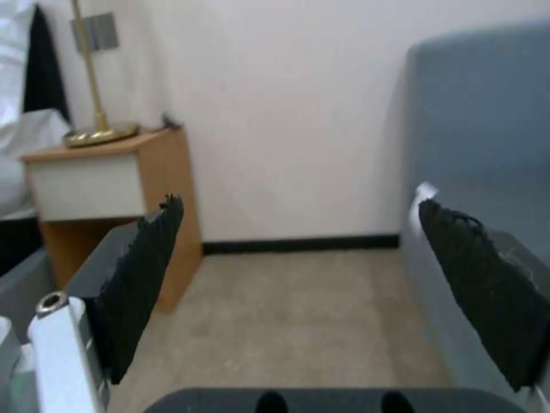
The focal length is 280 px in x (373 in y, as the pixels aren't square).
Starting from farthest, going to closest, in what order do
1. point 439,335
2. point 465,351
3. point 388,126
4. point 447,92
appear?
point 388,126 > point 447,92 > point 439,335 > point 465,351

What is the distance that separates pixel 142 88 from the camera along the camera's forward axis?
1109 millimetres

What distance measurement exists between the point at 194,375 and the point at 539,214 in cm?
81.9

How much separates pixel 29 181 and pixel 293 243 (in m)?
0.92

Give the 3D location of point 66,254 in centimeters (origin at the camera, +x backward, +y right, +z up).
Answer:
(-98.0, -74.3, -12.7)

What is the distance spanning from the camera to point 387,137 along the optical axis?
3.358 feet

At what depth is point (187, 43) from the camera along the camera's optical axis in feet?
3.41

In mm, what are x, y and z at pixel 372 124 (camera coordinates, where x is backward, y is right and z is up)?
(-1019, 356, 227)

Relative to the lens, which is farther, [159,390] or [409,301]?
[409,301]

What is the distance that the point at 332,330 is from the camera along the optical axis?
32.36 inches

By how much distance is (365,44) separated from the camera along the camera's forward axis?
955 millimetres

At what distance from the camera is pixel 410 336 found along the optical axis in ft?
2.53

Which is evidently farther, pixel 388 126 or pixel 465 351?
pixel 388 126

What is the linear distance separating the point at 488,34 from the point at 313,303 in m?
0.78

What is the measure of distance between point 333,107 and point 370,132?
6.09 inches

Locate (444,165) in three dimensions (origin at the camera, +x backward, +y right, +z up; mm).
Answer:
(-851, 520, 97)

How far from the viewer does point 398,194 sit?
1.07 m

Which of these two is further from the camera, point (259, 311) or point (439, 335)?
point (259, 311)

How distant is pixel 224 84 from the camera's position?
105.9cm

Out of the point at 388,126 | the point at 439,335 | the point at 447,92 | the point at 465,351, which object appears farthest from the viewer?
the point at 388,126

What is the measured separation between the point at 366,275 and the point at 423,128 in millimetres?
418

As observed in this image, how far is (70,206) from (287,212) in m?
0.75

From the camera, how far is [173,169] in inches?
39.81
